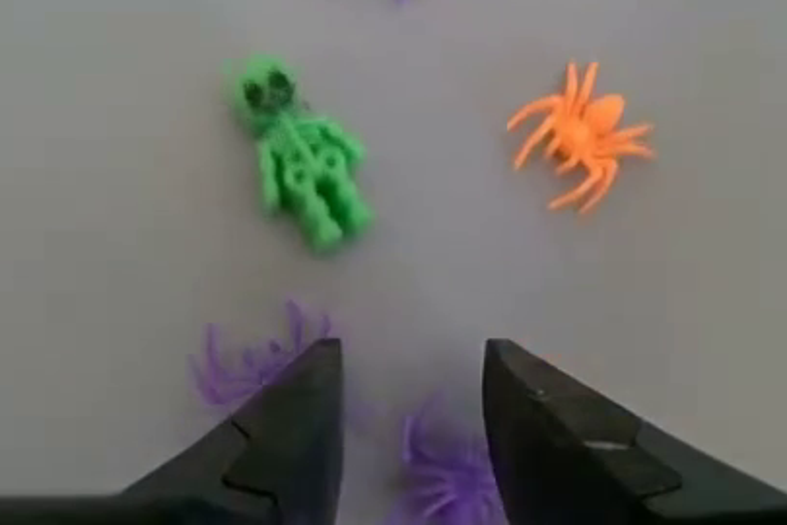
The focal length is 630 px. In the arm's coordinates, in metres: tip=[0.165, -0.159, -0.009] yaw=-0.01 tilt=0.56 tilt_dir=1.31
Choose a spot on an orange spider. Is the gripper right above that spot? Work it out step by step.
Orange spider: pixel (591, 144)
Where the gripper would land: (403, 375)
Offset right in the picture ≈ 0.043 m
Offset up in the picture ≈ 0.048 m
Picture right, in the arm's axes = (cos(yaw), sin(yaw)) = (cos(-0.01), sin(-0.01)) = (1.000, -0.010)
Picture up, in the arm's axes = (-sin(yaw), cos(yaw)) = (0.010, 1.000)
Move = offset right × picture right + offset up × picture up = 0.043 × (1.000, -0.010) + 0.048 × (0.010, 1.000) = (0.043, 0.048) m
New position = tip + move = (0.165, -0.159) + (0.043, 0.048) = (0.208, -0.111) m
Length of the move = √(0.043² + 0.048²) = 0.064 m
Lined up (within 0.02 m)? 0.064 ≥ 0.02, so no
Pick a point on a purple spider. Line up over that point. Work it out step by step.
Purple spider: pixel (228, 385)
Where the gripper would land: (403, 375)
Offset right in the picture ≈ -0.032 m
Offset up in the picture ≈ -0.002 m
Picture right, in the arm's axes = (cos(yaw), sin(yaw)) = (cos(-0.01), sin(-0.01)) = (1.000, -0.010)
Picture up, in the arm's axes = (-sin(yaw), cos(yaw)) = (0.010, 1.000)
Move = offset right × picture right + offset up × picture up = -0.032 × (1.000, -0.010) + (-0.002) × (0.010, 1.000) = (-0.032, -0.002) m
New position = tip + move = (0.165, -0.159) + (-0.032, -0.002) = (0.133, -0.161) m
Length of the move = √((-0.032)² + (-0.002)²) = 0.032 m
Lined up before the move (within 0.02 m)? 0.032 ≥ 0.02, so no
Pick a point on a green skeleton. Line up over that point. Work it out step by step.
Green skeleton: pixel (309, 152)
Where the gripper would land: (403, 375)
Offset right in the picture ≈ -0.018 m
Offset up in the picture ≈ 0.042 m
Picture right, in the arm's axes = (cos(yaw), sin(yaw)) = (cos(-0.01), sin(-0.01)) = (1.000, -0.010)
Picture up, in the arm's axes = (-sin(yaw), cos(yaw)) = (0.010, 1.000)
Move = offset right × picture right + offset up × picture up = -0.018 × (1.000, -0.010) + 0.042 × (0.010, 1.000) = (-0.018, 0.042) m
New position = tip + move = (0.165, -0.159) + (-0.018, 0.042) = (0.147, -0.117) m
Length of the move = √((-0.018)² + 0.042²) = 0.046 m
Lined up before the move (within 0.02 m)? 0.046 ≥ 0.02, so no
